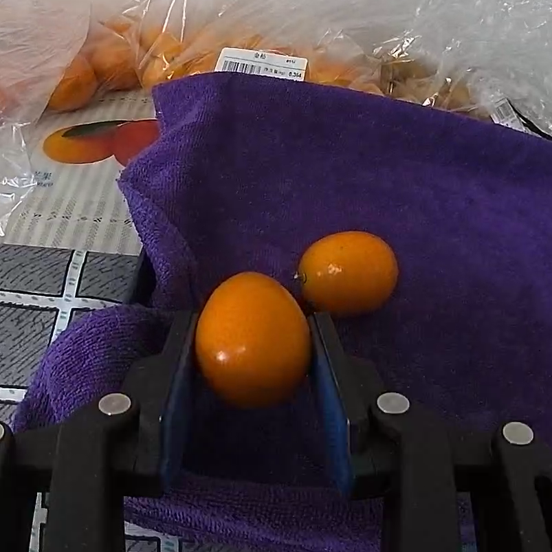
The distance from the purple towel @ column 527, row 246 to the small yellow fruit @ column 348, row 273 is 13 centimetres.
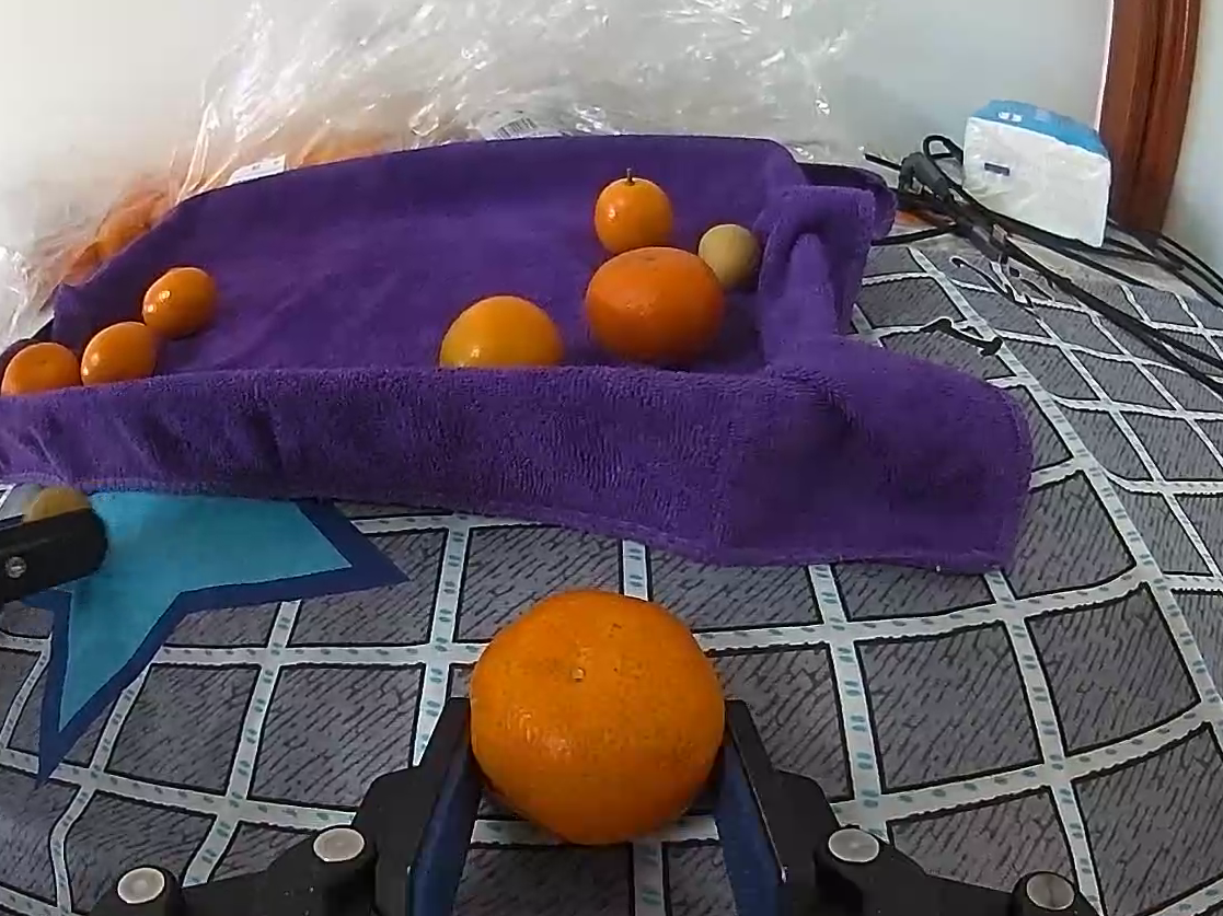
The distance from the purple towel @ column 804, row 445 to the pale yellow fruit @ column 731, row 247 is 11 centimetres.
